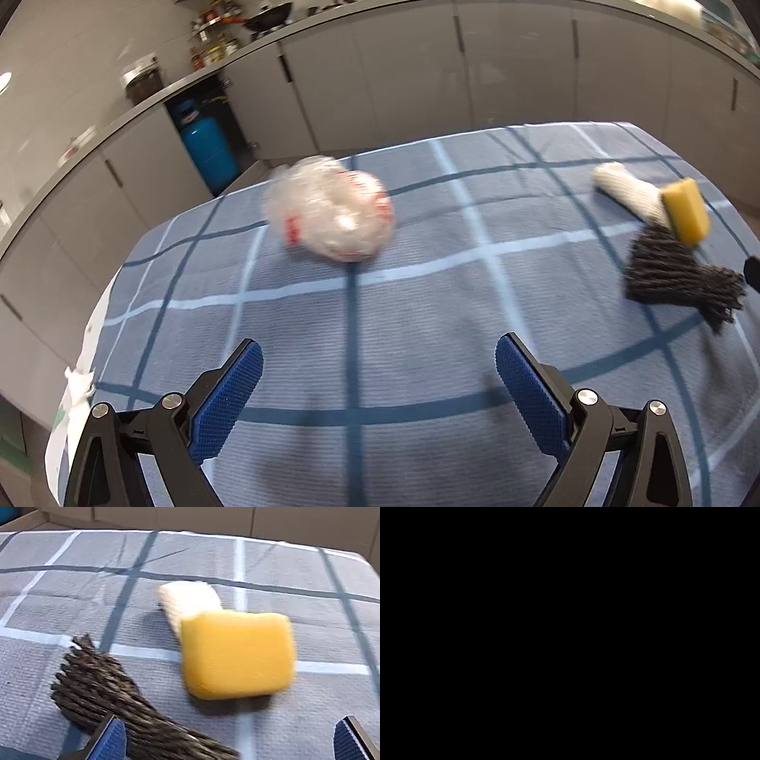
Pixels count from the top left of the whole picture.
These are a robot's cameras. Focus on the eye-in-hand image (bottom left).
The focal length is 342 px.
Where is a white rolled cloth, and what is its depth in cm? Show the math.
Position in the image: (189, 597)
Endpoints: (165, 614), (215, 590)
Span in the image = √((215 − 165)² + (614 − 590)²) = 55 px
True span ≈ 4.7 cm
Distance from the camera = focal length × true span / span in the image = 342 × 4.7 / 55 = 29.2 cm
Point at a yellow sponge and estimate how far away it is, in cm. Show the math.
Position in the image: (237, 652)
Endpoints: (181, 658), (295, 649)
Span in the image = √((295 − 181)² + (658 − 649)²) = 114 px
True span ≈ 7.4 cm
Distance from the camera = focal length × true span / span in the image = 342 × 7.4 / 114 = 22.2 cm
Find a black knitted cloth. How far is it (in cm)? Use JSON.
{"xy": [144, 718], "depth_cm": 17.2}
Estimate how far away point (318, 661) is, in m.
0.261
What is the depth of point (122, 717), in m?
0.172
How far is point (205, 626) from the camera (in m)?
0.201
